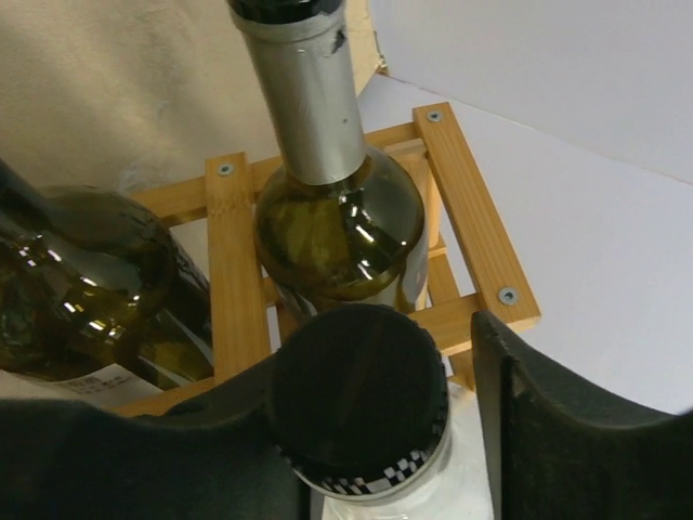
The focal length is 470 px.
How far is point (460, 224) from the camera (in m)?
0.202
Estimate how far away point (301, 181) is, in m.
0.161
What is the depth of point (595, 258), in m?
0.438
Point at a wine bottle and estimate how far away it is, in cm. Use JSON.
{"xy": [77, 295], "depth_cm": 15.8}
